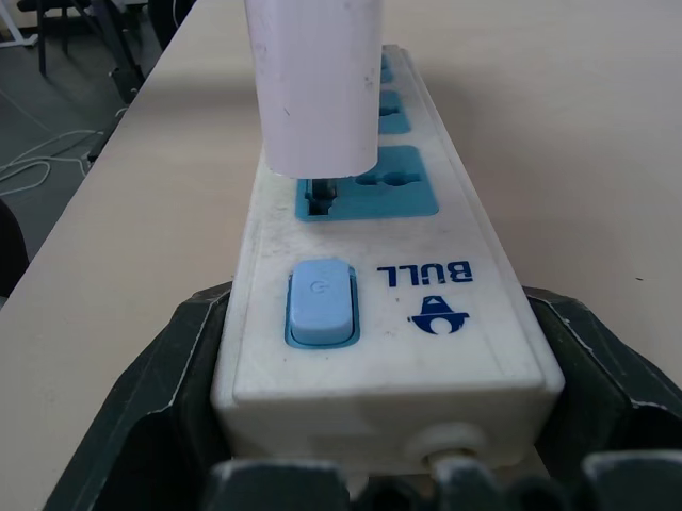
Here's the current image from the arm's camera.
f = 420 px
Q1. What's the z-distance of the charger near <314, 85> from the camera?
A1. Approximately 6.7 cm

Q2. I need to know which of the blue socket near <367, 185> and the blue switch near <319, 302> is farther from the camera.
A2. The blue socket

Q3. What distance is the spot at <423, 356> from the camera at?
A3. Approximately 6.5 cm

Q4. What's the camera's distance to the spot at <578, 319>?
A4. Approximately 6.9 cm

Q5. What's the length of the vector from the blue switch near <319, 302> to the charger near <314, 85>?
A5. Approximately 3.5 cm

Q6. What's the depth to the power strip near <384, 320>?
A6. Approximately 7.0 cm

